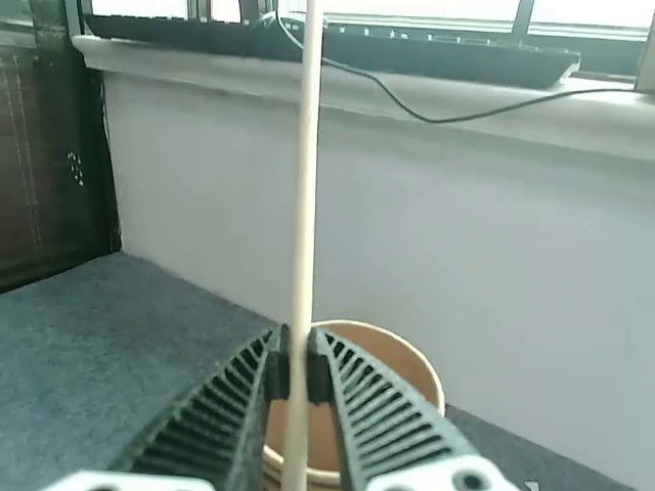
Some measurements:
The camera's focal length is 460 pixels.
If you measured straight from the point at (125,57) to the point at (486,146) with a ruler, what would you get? Best guess: 389 mm.
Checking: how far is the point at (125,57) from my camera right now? It's 488 mm away.
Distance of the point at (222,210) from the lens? 505 mm from the camera.
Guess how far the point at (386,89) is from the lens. Roughly 317 mm.
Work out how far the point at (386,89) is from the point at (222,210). Just about 257 mm.
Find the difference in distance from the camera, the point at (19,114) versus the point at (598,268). Approximately 197 mm.
